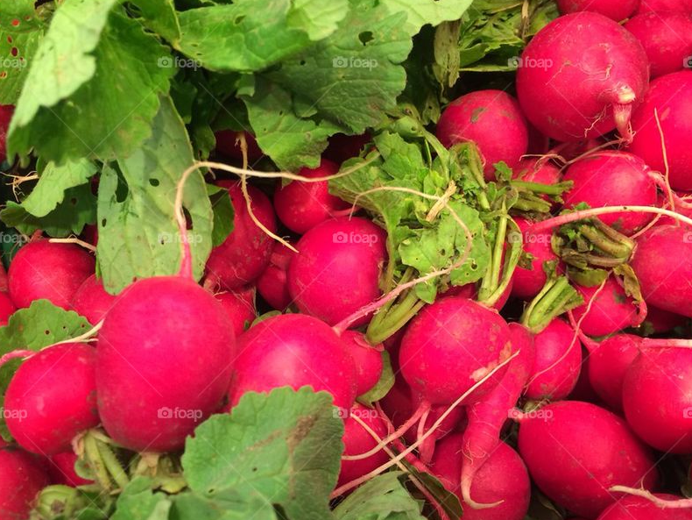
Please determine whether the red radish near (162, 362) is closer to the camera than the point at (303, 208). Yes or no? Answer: Yes
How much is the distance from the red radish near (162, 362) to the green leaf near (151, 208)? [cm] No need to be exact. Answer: 5cm
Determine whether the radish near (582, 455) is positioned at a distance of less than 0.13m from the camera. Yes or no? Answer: No
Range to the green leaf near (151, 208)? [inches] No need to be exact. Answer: 9in
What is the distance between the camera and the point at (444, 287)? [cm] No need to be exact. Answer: 25cm
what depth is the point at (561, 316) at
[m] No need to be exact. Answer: 0.29m
